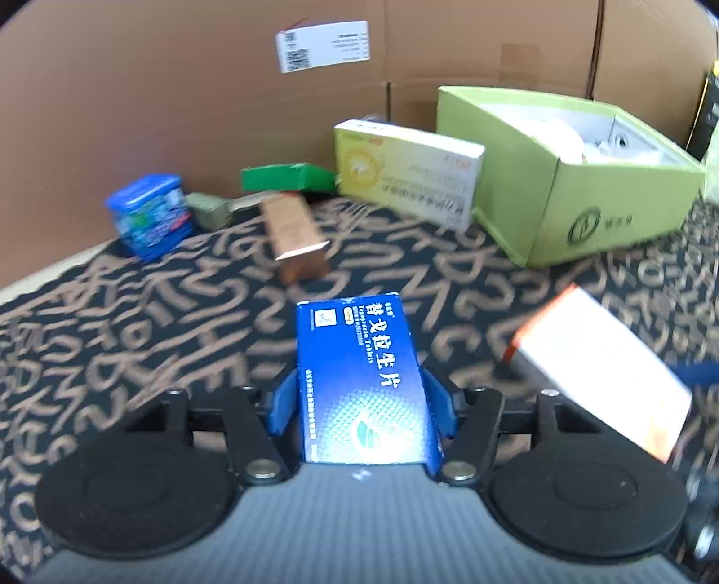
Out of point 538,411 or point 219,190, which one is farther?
point 219,190

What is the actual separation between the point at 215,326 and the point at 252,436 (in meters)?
0.137

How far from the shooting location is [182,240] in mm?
259

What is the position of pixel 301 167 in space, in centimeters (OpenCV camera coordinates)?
(-4.5, -9.6, 24.0)

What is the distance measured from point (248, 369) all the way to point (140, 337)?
0.087 meters

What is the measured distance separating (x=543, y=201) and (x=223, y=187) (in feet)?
0.902

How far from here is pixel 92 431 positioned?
0.453 ft

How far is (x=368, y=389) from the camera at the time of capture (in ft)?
0.408

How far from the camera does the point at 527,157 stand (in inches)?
7.06

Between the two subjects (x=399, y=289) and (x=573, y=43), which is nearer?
(x=399, y=289)

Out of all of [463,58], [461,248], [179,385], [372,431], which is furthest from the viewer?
[463,58]

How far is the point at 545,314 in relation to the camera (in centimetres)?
16.5

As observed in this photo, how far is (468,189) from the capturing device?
221 millimetres

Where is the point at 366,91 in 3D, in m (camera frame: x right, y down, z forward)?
(0.006, -0.189, 0.274)

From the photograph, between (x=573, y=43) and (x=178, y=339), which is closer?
(x=178, y=339)

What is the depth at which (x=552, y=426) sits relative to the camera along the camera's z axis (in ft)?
0.233

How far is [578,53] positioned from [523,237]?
1.131 ft

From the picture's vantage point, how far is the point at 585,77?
318mm

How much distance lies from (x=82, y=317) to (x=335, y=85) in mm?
293

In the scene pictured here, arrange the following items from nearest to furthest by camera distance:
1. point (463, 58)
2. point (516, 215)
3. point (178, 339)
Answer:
point (178, 339)
point (516, 215)
point (463, 58)

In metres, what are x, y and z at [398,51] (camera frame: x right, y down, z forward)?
(0.036, -0.225, 0.252)

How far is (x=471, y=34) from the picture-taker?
0.252 m

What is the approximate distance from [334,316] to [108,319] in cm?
18.1
